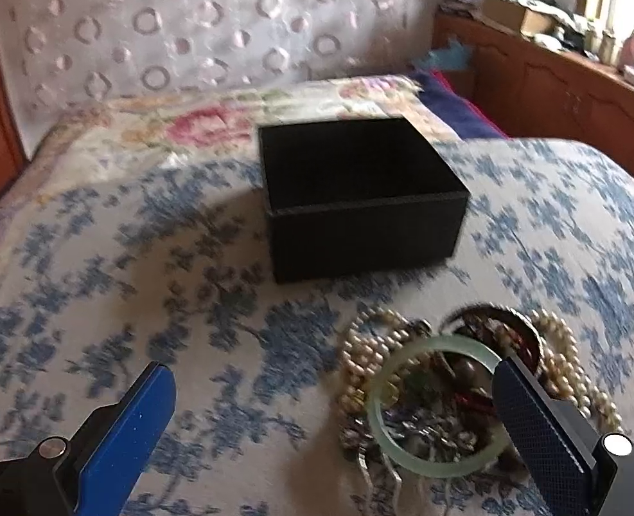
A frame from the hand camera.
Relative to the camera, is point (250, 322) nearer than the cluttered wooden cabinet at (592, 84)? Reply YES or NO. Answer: YES.
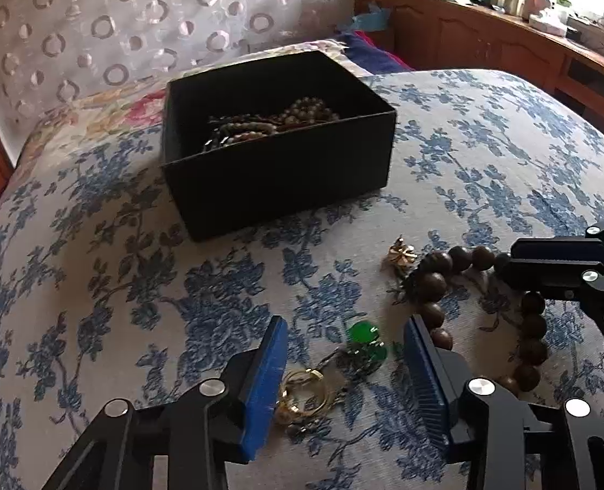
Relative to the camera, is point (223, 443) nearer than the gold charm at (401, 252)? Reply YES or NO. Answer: YES.
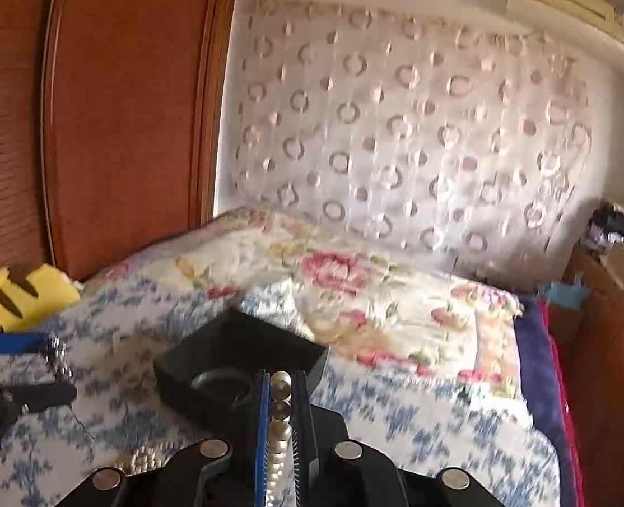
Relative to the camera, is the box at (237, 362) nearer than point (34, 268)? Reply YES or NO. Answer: YES.
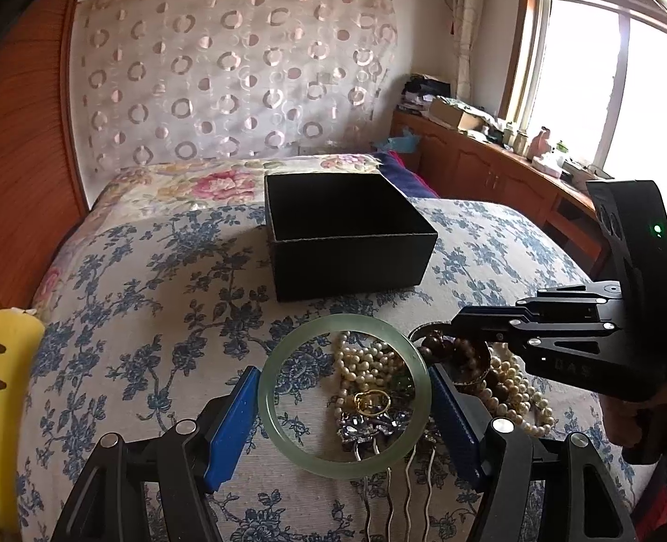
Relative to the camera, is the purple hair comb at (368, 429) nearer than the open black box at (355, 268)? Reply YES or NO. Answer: YES.
